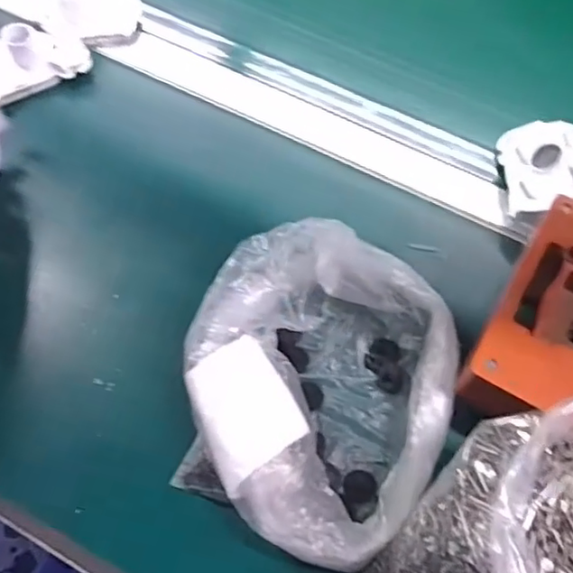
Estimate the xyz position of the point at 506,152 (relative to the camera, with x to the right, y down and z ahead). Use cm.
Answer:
(18.6, -11.3, 48.2)

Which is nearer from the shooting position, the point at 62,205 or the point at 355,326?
the point at 355,326

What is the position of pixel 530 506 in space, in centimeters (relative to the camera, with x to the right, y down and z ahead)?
(11.9, 10.8, 27.8)

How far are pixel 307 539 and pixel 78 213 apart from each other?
1.048 ft

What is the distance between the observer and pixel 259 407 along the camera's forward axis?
36.2 centimetres

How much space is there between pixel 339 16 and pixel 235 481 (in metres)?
1.216

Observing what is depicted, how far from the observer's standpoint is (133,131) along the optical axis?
54.2cm

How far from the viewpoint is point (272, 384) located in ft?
1.207

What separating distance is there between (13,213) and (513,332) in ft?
1.267

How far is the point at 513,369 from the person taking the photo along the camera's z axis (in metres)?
0.333

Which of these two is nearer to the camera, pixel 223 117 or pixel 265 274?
pixel 265 274

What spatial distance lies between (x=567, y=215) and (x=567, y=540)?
0.208 m

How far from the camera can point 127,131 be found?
0.541m

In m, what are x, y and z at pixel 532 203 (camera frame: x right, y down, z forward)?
(0.187, -0.063, 0.434)

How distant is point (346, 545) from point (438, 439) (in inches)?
3.27

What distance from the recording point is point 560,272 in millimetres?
375

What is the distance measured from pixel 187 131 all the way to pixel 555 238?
13.59 inches

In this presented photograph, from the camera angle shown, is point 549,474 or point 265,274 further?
point 265,274

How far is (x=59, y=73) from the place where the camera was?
0.519 meters

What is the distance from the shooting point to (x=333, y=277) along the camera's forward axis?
391mm

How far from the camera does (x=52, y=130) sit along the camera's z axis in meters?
0.519

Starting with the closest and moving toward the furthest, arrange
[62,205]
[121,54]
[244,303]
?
1. [244,303]
2. [62,205]
3. [121,54]

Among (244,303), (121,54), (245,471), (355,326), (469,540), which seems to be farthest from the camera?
(121,54)
